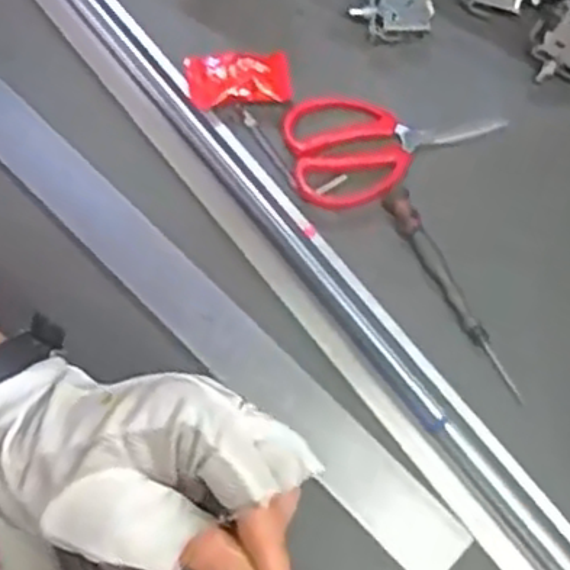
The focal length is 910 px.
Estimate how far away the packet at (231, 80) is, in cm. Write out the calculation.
Edge pixels: (186, 85), (291, 75)
Physical span ≈ 6.9 cm
Apparent span = √((291 − 186)² + (85 − 75)²) = 105 px
Distance from the camera = focal length × physical span ÷ apparent span = 910 × 6.9 ÷ 105 = 59.8 cm
